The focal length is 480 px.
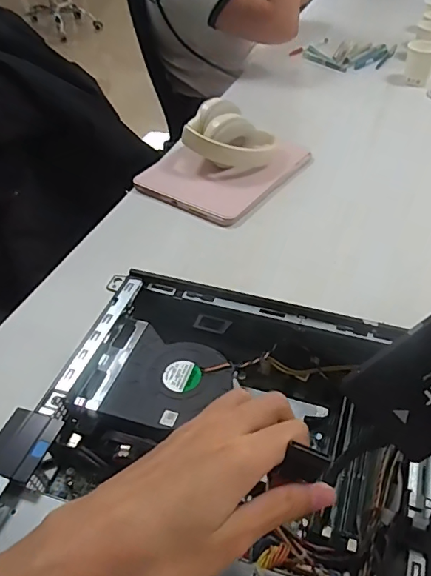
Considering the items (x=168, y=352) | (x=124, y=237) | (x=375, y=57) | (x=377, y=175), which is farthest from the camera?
(x=375, y=57)

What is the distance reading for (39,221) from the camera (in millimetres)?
792

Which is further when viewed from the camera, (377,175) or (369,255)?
(377,175)

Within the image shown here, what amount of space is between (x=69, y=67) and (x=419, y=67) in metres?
0.71

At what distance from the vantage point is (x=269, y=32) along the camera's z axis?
107.0 centimetres

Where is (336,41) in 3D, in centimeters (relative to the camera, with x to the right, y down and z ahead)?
(31.7, -62.9, 128.4)

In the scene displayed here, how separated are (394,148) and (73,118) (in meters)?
0.53

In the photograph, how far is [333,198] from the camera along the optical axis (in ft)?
2.46

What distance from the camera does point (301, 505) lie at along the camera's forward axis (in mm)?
240

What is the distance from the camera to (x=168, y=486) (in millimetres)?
221

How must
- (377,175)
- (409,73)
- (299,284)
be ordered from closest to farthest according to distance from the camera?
(299,284) → (377,175) → (409,73)

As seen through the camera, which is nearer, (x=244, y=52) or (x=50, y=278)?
(x=50, y=278)

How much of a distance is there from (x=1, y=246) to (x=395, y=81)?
0.88 meters

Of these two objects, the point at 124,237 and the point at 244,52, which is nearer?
the point at 124,237

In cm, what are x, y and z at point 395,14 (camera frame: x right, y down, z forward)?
(53.5, -79.8, 145.8)

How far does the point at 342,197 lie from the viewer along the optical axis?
752 millimetres

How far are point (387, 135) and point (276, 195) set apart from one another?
27.0cm

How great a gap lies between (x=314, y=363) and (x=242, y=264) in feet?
0.74

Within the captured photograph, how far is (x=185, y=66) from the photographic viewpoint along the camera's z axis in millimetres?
1187

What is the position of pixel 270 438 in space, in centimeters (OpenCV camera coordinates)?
(2.8, 7.8, 24.1)

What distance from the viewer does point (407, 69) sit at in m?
1.07

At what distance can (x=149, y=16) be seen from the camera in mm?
1147

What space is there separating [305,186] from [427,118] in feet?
1.15
